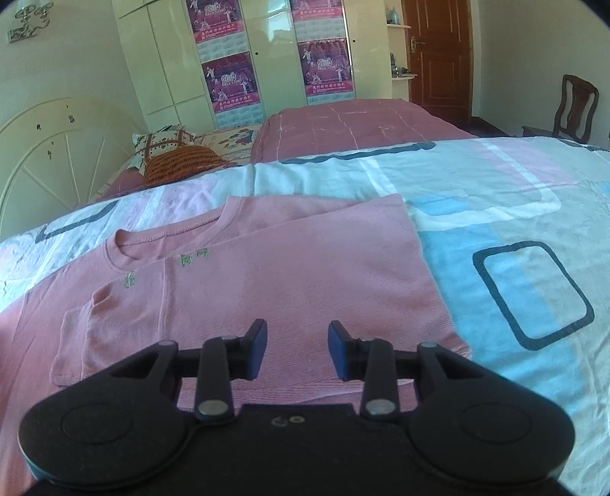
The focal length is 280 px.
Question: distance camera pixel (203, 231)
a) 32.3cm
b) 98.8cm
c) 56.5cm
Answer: a

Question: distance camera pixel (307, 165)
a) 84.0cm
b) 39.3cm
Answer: b

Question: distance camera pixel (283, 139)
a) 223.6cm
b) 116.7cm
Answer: b

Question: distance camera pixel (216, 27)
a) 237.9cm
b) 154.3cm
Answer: b

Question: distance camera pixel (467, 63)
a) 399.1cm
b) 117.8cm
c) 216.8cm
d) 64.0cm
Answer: c

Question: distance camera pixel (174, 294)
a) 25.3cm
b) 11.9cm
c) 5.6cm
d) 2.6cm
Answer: a

